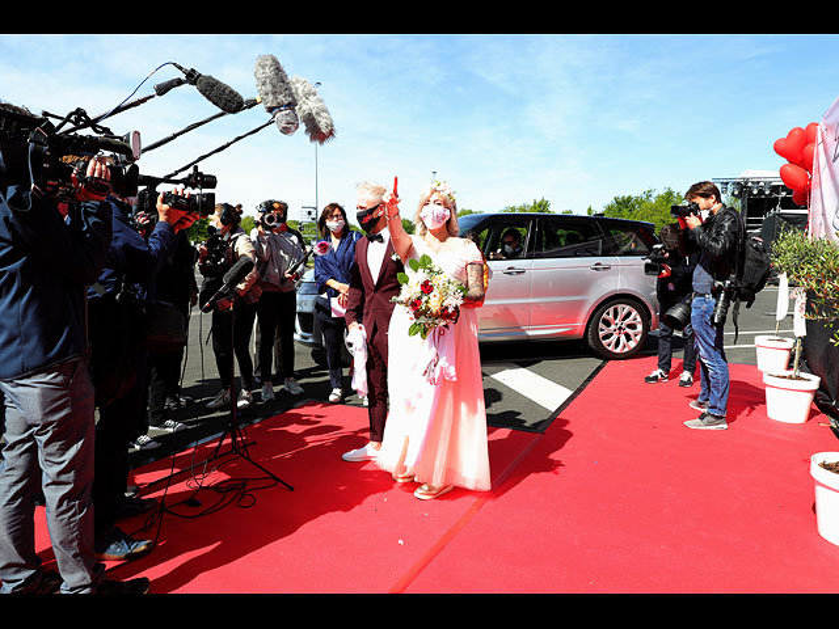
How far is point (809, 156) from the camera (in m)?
6.17
